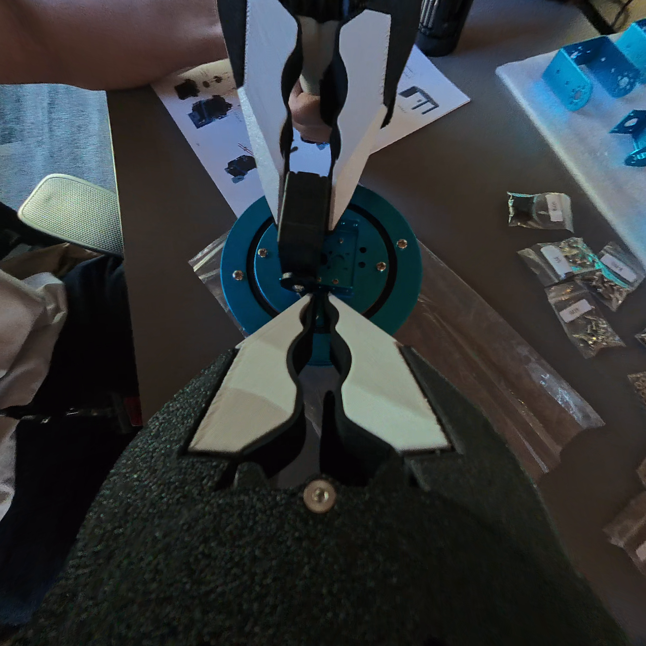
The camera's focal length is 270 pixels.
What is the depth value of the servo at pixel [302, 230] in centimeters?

12.0 cm

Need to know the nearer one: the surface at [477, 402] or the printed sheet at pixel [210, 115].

the surface at [477, 402]

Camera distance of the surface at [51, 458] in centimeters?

32.7 cm

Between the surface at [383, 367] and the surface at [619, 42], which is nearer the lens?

the surface at [383, 367]

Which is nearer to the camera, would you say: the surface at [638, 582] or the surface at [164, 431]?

the surface at [164, 431]

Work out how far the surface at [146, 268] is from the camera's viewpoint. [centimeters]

24.5 cm

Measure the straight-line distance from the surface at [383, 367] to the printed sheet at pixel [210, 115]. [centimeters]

34.4 cm

